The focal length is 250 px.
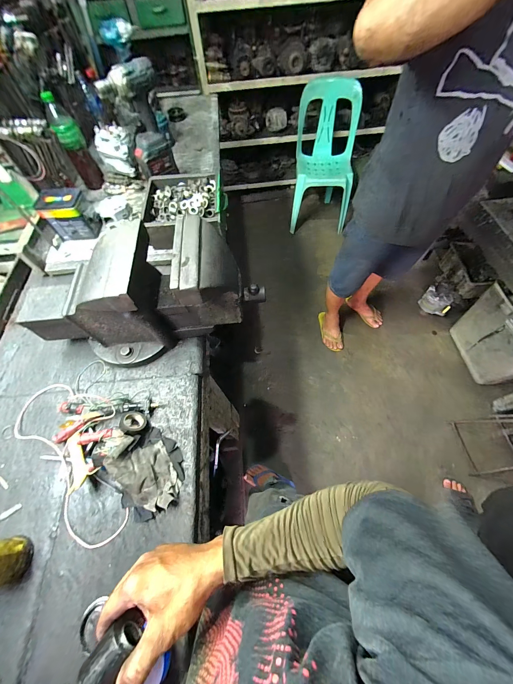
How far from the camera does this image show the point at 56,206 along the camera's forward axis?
0.770 m

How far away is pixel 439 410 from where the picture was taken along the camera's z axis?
147.4cm

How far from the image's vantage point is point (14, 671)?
439 mm

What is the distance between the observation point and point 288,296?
1.950m

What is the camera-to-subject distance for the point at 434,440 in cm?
139.1

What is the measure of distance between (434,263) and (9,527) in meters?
2.485

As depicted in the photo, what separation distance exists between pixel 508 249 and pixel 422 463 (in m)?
1.168

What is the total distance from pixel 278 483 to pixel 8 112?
1.595m

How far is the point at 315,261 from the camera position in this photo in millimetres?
2142

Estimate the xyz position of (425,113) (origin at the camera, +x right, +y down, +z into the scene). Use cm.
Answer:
(43.7, -59.0, 65.1)

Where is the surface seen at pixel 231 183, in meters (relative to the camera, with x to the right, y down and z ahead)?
(-0.217, -1.367, 2.176)

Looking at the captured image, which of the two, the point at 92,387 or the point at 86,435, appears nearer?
the point at 86,435

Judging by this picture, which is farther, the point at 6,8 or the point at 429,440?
the point at 429,440

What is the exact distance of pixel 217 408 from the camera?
840 millimetres

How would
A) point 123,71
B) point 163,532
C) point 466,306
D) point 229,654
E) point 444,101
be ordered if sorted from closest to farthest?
1. point 229,654
2. point 163,532
3. point 444,101
4. point 123,71
5. point 466,306

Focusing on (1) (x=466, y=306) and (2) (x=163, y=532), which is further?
(1) (x=466, y=306)

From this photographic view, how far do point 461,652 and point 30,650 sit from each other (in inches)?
28.31

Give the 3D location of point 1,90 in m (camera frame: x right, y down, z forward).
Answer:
(-0.697, -0.687, 0.689)

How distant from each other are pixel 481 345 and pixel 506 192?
2.903 feet

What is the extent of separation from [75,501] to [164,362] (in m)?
0.350

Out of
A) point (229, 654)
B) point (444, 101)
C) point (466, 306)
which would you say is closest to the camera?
point (229, 654)

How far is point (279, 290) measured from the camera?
1.978m

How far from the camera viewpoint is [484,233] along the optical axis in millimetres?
1386
